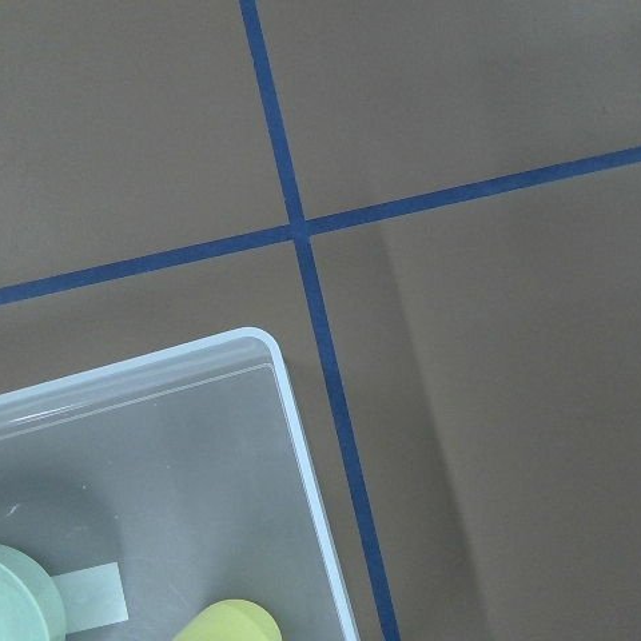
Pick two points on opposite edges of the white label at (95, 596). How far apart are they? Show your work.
True span: about 3.6 cm
Endpoints: (64, 604), (123, 590)
Span in pixels = sqrt((123 - 64)^2 + (604 - 590)^2) = 61 px
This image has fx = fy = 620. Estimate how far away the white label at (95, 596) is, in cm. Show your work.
Depth = focal length * true span / span in pixels = 620 * 3.6 / 61 = 36.6 cm
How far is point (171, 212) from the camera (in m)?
0.383
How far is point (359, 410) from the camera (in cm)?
37.9
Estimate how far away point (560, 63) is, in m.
0.393
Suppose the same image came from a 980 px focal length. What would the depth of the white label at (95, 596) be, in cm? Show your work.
Depth = focal length * true span / span in pixels = 980 * 3.6 / 61 = 57.8 cm
